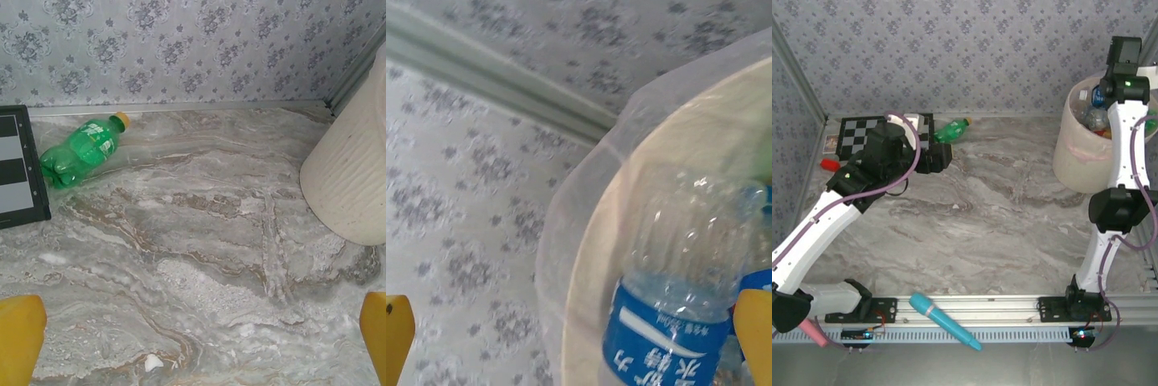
Looking at this frame, should the TCP go left to align with the blue-label bottle located at (678, 286)? Yes or no?

no

How much reach is still needed along the approach axis to get level with the blue-label bottle located at (678, 286)?

approximately 0.060 m

gripper has to go right for the bin located at (695, 126)? Yes or no?

yes

In the direction the gripper is pointing, how far off is the bin located at (695, 126)?

approximately 0.107 m

